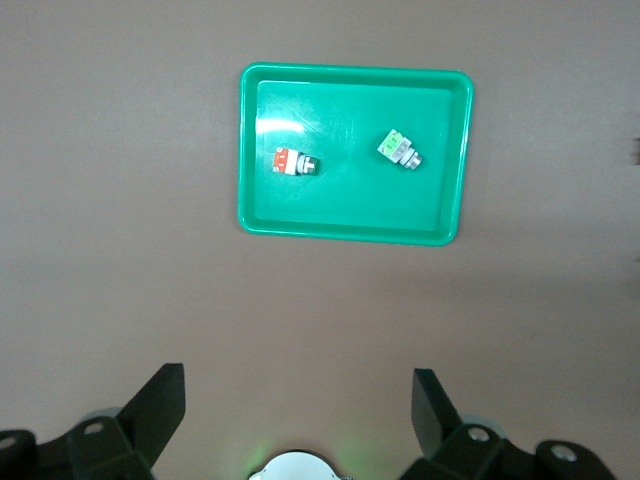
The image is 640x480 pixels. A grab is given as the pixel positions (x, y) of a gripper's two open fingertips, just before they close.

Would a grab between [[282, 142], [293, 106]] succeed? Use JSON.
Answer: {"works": false, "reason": "misses"}

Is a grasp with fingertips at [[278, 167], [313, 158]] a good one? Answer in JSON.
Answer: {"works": false, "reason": "too_narrow"}

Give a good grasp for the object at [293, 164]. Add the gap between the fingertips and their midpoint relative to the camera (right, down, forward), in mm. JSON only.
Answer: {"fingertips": [[292, 180], [299, 144]], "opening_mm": 55, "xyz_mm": [-42, -125, 598]}

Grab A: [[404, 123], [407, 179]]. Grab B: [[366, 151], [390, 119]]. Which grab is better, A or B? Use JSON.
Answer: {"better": "A", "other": "slips"}

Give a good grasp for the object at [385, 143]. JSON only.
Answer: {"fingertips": [[387, 168], [412, 137]]}

